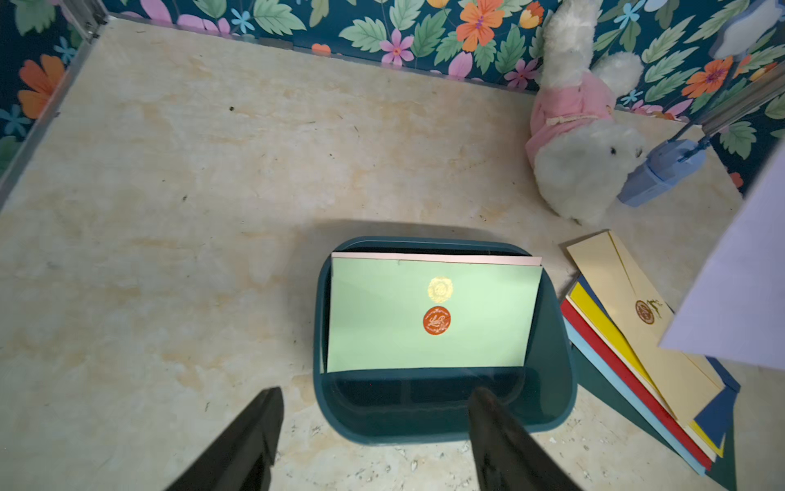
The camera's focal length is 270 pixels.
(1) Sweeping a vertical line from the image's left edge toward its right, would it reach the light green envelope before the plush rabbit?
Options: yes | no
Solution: yes
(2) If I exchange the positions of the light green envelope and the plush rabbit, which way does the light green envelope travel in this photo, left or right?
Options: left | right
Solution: right
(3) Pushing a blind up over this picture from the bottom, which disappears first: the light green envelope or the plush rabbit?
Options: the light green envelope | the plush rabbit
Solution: the light green envelope
